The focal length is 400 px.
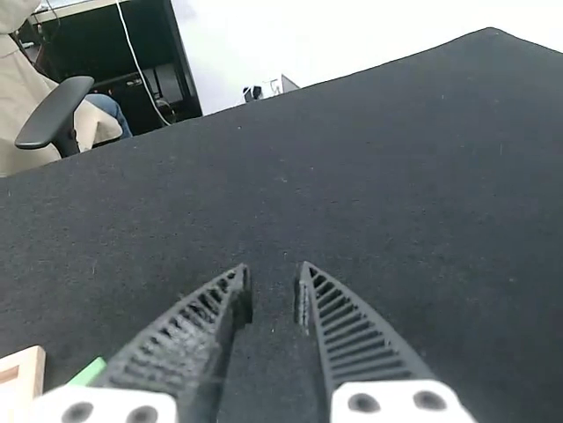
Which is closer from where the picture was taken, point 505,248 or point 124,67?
point 505,248

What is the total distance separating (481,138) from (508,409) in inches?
8.45

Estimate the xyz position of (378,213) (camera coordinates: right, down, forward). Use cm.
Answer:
(7.2, 0.5, 28.1)

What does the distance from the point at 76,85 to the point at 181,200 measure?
18.78 inches

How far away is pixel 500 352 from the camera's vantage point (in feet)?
0.65

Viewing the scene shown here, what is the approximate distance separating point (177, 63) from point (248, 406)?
1.22m

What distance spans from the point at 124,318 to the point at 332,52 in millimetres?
920

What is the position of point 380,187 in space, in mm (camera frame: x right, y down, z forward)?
(78, -14, 301)

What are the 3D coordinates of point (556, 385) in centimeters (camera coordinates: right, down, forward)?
(13.0, 8.3, 18.4)

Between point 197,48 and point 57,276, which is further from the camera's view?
point 197,48

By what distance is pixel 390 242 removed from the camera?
0.26 metres

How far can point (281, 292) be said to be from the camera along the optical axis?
24.5 cm

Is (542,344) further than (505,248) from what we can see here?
No

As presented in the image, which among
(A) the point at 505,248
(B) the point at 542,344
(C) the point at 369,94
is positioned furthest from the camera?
(C) the point at 369,94

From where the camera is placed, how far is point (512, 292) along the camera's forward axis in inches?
8.76

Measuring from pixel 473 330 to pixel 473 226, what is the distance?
76 millimetres

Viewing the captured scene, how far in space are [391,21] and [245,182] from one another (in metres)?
0.68

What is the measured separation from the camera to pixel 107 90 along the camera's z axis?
1.18 meters

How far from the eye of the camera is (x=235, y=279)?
122 millimetres

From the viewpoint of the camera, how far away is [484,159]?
306 millimetres

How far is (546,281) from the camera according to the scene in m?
0.22

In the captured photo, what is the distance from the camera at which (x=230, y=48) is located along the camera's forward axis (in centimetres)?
118.3

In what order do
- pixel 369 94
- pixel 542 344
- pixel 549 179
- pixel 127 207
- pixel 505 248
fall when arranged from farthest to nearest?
1. pixel 369 94
2. pixel 127 207
3. pixel 549 179
4. pixel 505 248
5. pixel 542 344
